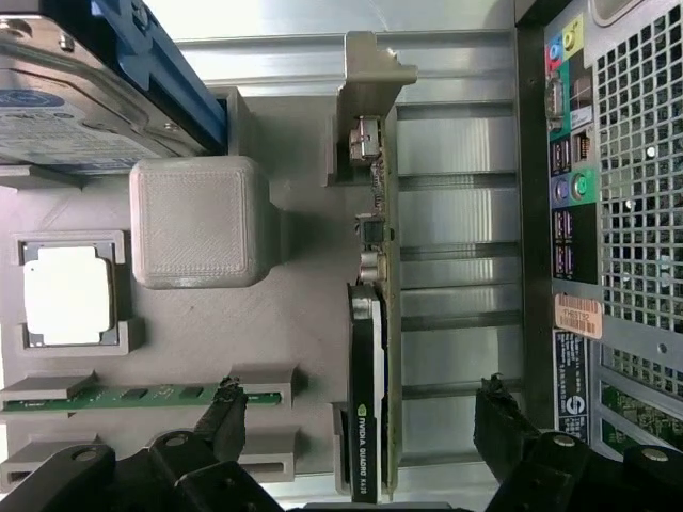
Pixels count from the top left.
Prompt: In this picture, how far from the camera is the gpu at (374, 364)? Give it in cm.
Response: It's about 16 centimetres away.

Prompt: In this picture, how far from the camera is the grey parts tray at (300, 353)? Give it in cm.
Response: It's about 23 centimetres away.

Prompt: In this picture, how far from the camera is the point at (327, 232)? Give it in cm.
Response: It's about 23 centimetres away.

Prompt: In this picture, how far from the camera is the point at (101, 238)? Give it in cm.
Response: It's about 22 centimetres away.

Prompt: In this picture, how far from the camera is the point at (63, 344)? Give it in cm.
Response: It's about 22 centimetres away.

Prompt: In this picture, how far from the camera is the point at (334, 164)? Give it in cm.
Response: It's about 19 centimetres away.

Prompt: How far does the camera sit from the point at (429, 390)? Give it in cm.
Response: 24 centimetres, roughly.

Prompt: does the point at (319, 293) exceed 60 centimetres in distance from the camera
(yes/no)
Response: no

